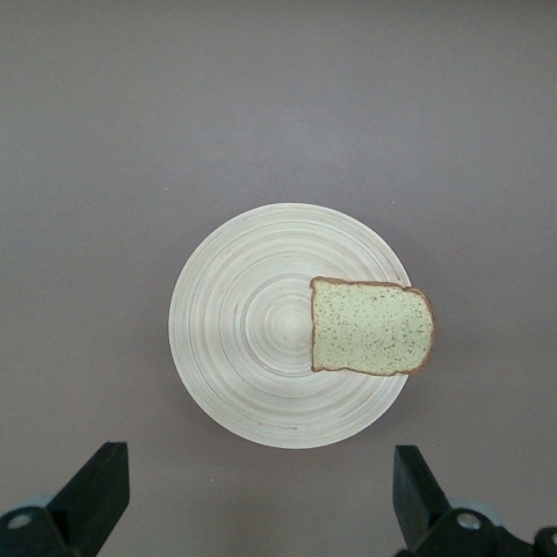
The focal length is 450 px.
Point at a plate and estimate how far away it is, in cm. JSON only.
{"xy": [239, 312], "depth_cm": 56.2}
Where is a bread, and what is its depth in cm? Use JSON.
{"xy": [374, 327], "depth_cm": 52.0}
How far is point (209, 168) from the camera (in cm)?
55.5
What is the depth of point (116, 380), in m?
0.59
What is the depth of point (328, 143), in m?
0.55
